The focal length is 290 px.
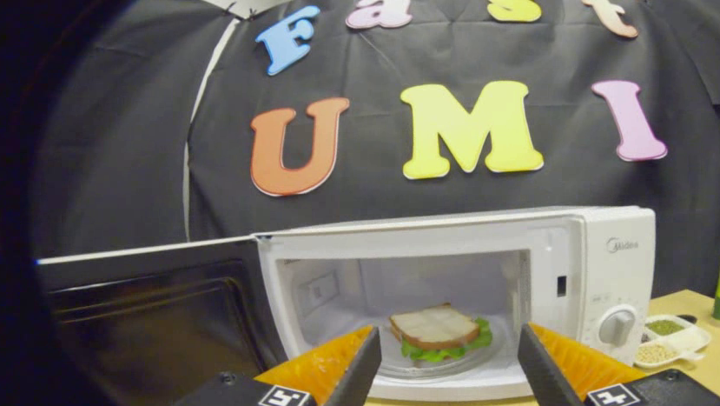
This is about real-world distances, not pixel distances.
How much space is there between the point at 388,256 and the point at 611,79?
2.794 feet

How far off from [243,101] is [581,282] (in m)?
0.912

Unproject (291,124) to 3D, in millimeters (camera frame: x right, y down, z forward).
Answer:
(-204, -246, 749)

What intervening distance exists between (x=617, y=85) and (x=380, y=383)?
0.969 metres

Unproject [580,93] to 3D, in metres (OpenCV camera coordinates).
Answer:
(0.566, -0.366, 0.530)

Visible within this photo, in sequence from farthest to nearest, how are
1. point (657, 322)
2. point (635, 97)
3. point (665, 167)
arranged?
1. point (635, 97)
2. point (665, 167)
3. point (657, 322)

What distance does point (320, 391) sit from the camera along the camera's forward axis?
8.2 cm

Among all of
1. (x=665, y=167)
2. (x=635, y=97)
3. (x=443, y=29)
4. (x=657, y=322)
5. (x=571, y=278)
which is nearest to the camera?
(x=571, y=278)

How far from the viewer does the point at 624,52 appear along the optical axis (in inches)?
17.81

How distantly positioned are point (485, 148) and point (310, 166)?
1.489ft

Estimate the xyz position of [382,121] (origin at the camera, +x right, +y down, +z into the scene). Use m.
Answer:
(0.051, -0.249, 0.724)

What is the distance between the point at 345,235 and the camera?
0.281 m

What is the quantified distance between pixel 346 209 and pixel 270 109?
404 mm

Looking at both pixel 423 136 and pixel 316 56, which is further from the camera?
pixel 316 56

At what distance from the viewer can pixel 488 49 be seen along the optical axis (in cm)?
64.6

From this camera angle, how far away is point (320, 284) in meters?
0.418

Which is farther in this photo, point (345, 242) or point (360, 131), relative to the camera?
point (360, 131)

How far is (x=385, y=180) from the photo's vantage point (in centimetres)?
70.8

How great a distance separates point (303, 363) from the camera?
10.4 cm

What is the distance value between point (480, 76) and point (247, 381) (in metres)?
0.827

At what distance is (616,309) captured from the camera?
145 mm

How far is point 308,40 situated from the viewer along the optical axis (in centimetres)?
77.9

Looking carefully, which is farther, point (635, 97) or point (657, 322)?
point (635, 97)
